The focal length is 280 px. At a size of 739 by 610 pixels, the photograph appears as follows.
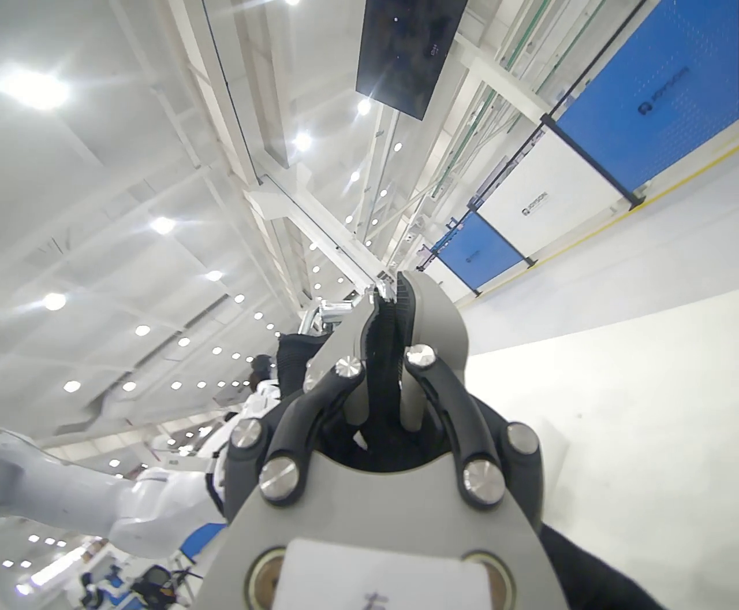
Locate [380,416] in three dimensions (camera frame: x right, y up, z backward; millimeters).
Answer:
(2, -48, -104)

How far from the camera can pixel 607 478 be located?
0.854ft

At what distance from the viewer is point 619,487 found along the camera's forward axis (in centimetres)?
24.4

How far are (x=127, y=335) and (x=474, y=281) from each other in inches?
220.75

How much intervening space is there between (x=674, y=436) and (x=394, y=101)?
3.747m

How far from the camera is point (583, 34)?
9.216 feet

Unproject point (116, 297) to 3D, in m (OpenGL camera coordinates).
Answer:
(-3.566, -0.093, -3.521)

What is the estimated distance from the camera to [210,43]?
2247 mm

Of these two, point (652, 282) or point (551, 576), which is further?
point (652, 282)

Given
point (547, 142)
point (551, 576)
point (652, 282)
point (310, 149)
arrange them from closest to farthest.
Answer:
point (551, 576) < point (652, 282) < point (547, 142) < point (310, 149)

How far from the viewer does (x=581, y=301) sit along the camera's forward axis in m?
2.008

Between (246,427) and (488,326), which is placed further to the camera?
(488,326)

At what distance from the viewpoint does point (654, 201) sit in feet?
7.309

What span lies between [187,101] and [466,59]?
10.089ft

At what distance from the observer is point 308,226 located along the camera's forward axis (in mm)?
4078

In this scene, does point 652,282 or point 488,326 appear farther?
point 488,326

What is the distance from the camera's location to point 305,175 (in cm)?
434.1

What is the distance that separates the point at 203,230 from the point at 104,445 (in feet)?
14.778

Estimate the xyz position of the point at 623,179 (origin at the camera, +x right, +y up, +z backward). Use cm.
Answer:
(226.1, 102.1, -245.5)

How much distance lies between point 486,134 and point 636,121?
2328 millimetres

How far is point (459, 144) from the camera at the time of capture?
4.600 meters

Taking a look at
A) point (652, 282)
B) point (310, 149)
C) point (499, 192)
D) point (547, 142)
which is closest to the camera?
point (652, 282)

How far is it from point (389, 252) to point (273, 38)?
13.415ft
